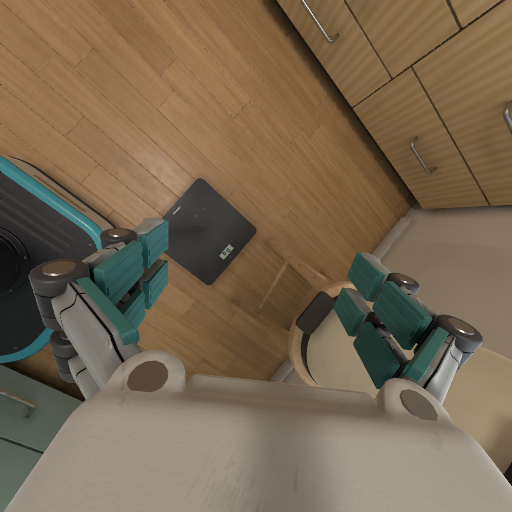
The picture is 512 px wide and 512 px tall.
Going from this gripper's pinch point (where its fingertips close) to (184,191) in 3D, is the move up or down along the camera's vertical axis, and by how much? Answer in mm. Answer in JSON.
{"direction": "up", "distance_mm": 248}

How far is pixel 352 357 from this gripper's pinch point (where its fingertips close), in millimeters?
325

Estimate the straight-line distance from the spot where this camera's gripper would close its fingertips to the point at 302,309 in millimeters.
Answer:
405

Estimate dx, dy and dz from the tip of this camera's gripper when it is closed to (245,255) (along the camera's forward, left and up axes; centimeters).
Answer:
(76.9, 4.6, 1.0)

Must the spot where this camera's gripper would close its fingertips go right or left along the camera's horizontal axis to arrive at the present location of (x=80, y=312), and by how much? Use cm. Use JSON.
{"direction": "left", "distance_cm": 5.3}

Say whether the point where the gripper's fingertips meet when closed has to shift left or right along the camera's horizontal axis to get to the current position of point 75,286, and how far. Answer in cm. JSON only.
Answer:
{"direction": "left", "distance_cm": 5.8}

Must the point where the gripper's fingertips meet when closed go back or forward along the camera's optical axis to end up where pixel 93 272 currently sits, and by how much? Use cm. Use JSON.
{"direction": "back", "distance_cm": 6.4}

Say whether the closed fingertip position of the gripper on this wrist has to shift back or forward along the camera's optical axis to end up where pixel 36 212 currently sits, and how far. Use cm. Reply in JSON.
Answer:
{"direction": "forward", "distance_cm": 40.0}

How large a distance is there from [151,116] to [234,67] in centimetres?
35.0

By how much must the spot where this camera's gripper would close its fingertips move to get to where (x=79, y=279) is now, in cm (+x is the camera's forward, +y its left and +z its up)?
(-7.7, 5.9, 0.1)

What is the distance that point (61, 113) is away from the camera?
0.688 metres

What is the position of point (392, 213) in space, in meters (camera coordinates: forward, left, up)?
(1.082, -0.671, 0.209)

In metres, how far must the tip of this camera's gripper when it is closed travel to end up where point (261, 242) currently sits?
0.781

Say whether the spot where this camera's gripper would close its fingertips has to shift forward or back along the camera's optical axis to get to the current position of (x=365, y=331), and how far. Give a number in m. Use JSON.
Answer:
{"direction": "back", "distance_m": 0.026}

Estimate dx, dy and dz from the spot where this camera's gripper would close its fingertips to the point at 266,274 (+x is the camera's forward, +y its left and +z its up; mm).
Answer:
(806, -43, -72)

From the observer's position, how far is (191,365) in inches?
36.55

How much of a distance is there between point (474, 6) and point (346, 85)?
0.363 metres

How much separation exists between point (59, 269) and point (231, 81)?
971mm

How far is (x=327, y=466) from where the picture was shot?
37 mm

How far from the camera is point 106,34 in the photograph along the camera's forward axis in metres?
0.687
